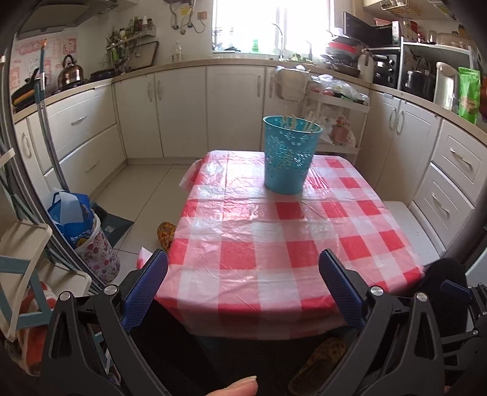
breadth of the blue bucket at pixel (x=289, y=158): 10.6 centimeters
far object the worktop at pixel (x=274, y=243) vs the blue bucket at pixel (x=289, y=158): the blue bucket
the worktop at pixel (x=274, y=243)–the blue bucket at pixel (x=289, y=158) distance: 17.4 centimeters
